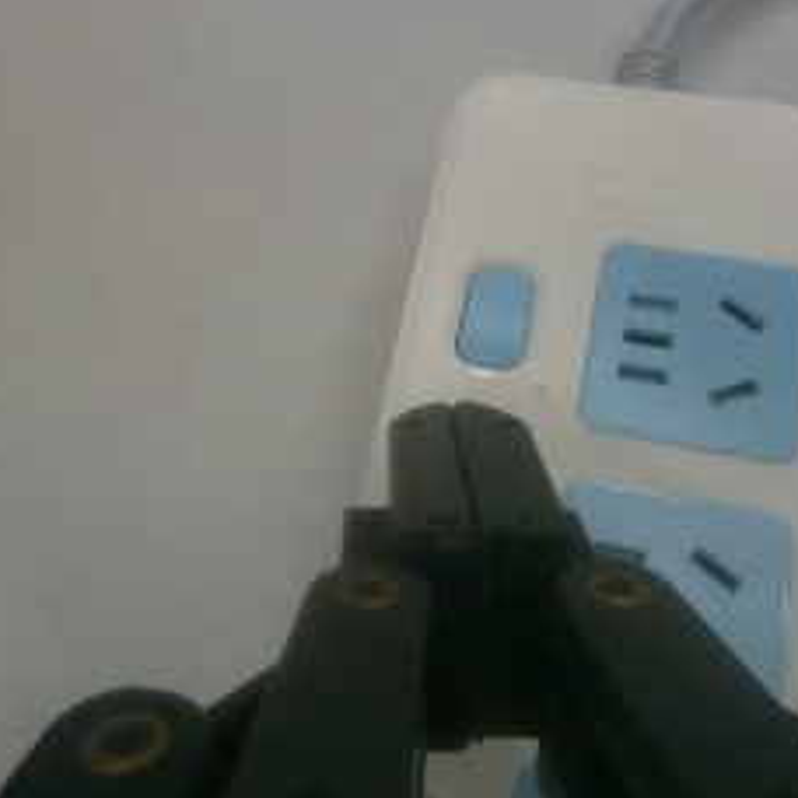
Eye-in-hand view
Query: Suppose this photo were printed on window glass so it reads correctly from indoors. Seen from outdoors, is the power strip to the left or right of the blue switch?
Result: Left
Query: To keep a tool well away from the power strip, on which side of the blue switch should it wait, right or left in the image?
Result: Left
